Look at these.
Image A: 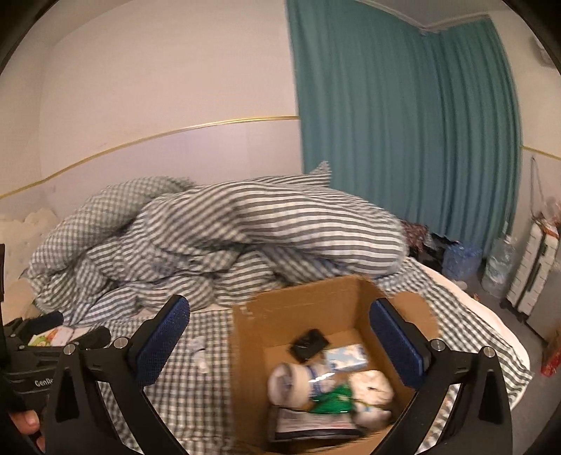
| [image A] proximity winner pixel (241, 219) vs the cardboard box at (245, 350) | cardboard box at (245, 350) |
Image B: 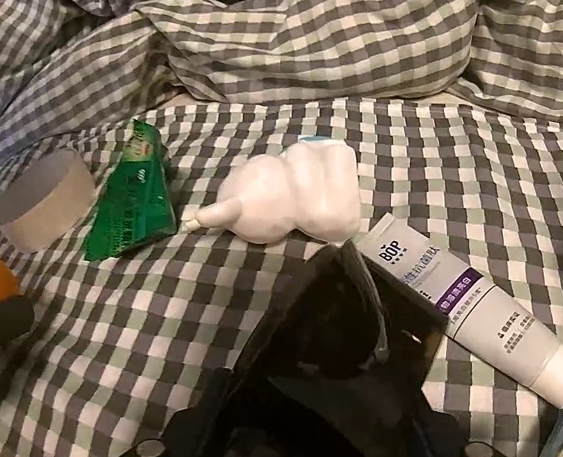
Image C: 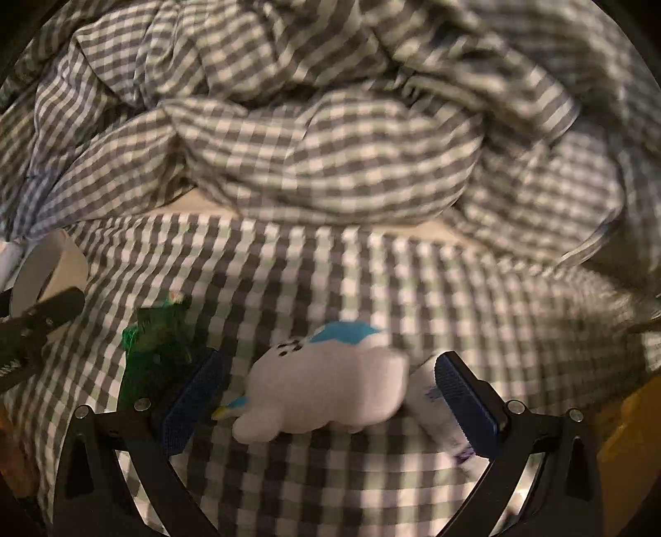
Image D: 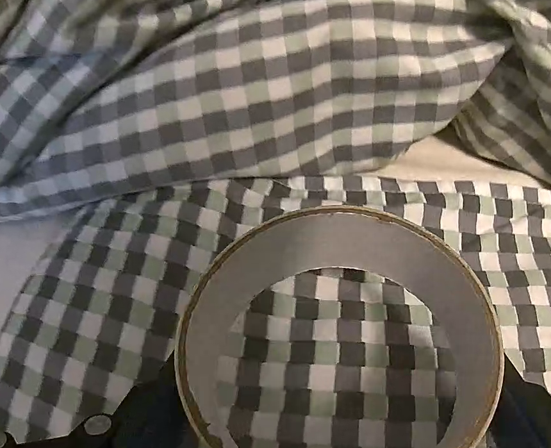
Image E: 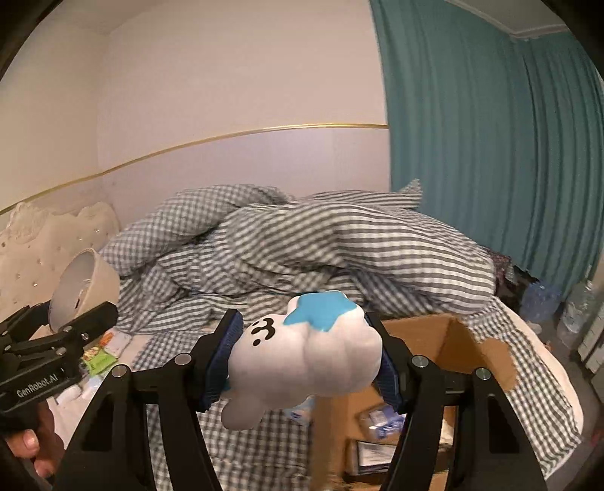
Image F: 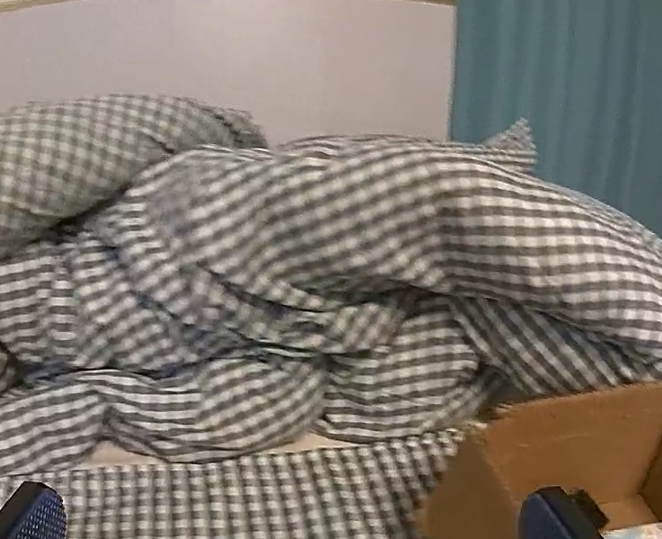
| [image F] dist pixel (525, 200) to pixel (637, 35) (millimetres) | 1582 |
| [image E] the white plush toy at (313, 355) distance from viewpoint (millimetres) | 74 |
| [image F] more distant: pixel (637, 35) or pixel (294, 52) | pixel (637, 35) |
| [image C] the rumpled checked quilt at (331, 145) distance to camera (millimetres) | 162 |
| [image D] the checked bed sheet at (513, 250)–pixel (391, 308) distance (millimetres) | 67 |
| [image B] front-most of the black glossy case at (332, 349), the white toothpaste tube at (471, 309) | black glossy case |
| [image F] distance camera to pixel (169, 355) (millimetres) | 563 |
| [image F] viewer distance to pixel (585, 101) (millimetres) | 1634 |
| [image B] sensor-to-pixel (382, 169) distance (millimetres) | 199 |
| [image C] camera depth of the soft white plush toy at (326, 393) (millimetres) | 82 |
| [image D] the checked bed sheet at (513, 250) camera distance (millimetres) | 157 |
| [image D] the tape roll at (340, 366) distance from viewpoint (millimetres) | 138 |
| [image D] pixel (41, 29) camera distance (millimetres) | 133 |
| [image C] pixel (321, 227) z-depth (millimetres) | 180 |
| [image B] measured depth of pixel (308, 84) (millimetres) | 246 |
